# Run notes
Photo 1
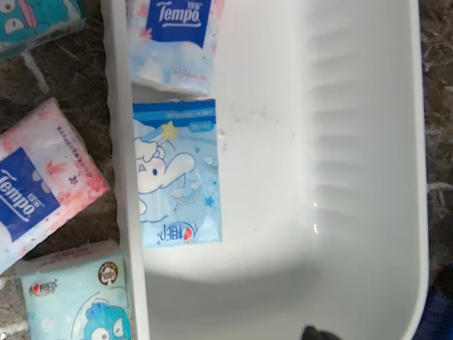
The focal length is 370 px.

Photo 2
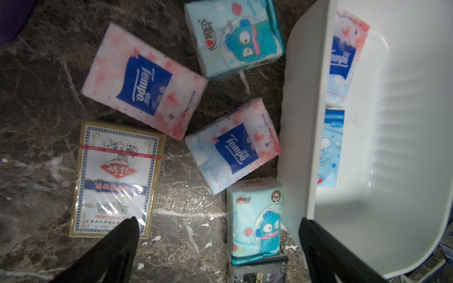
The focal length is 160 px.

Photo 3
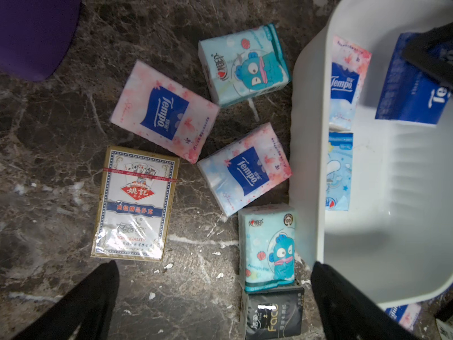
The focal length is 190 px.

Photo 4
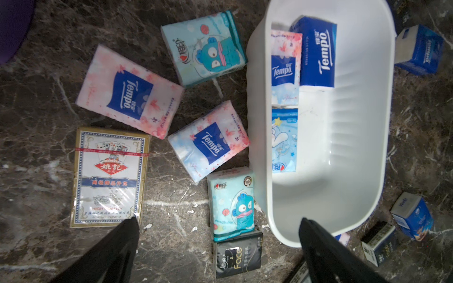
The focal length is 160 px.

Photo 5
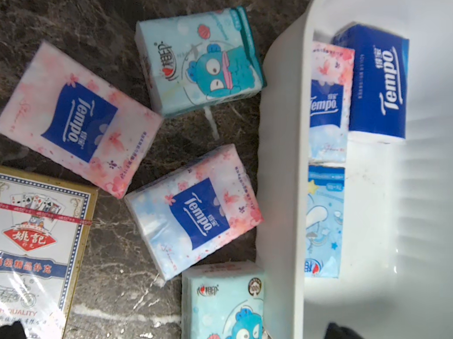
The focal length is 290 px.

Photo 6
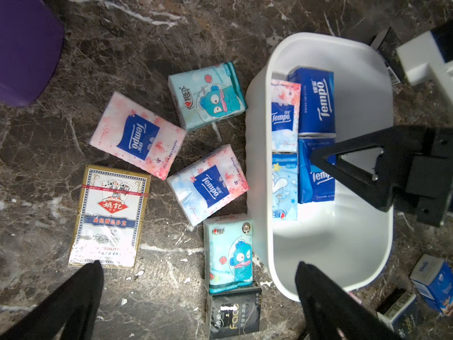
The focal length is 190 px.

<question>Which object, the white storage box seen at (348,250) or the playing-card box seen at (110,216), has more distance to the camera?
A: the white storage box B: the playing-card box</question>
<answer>A: the white storage box</answer>
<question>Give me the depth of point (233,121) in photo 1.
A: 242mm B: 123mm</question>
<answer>A: 242mm</answer>
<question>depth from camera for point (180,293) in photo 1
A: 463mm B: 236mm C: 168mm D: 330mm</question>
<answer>B: 236mm</answer>
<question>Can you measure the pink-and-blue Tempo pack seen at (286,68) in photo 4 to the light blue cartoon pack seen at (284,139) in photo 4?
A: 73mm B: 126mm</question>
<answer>A: 73mm</answer>
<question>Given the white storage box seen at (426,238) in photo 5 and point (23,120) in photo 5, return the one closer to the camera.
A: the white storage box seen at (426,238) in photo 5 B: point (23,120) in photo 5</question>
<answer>B: point (23,120) in photo 5</answer>
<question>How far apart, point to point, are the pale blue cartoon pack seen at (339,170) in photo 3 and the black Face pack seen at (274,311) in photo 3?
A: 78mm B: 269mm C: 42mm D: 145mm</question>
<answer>D: 145mm</answer>
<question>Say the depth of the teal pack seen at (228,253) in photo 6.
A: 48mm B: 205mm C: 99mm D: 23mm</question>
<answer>B: 205mm</answer>
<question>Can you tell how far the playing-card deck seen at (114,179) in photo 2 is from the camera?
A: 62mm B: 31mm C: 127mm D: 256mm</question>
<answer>C: 127mm</answer>
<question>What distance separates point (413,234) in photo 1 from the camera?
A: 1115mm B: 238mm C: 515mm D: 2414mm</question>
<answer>B: 238mm</answer>
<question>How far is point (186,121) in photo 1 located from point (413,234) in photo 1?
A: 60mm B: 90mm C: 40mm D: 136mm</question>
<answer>D: 136mm</answer>
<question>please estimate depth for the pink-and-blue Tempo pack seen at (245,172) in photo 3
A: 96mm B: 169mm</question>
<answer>B: 169mm</answer>
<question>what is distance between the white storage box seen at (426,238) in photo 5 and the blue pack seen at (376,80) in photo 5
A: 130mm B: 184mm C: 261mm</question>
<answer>A: 130mm</answer>
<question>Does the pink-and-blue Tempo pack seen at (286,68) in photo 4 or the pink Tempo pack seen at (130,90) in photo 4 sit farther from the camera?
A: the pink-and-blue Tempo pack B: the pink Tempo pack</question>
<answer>A: the pink-and-blue Tempo pack</answer>
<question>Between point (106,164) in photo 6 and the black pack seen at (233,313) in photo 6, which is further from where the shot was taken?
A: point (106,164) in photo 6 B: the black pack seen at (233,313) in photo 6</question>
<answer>B: the black pack seen at (233,313) in photo 6</answer>
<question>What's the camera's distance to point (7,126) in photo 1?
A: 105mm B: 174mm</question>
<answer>B: 174mm</answer>
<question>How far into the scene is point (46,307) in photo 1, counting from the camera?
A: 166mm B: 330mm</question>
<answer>A: 166mm</answer>
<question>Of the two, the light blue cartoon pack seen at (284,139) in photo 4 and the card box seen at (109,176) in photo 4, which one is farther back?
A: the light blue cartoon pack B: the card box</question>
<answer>A: the light blue cartoon pack</answer>
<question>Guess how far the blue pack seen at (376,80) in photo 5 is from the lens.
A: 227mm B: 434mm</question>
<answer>A: 227mm</answer>
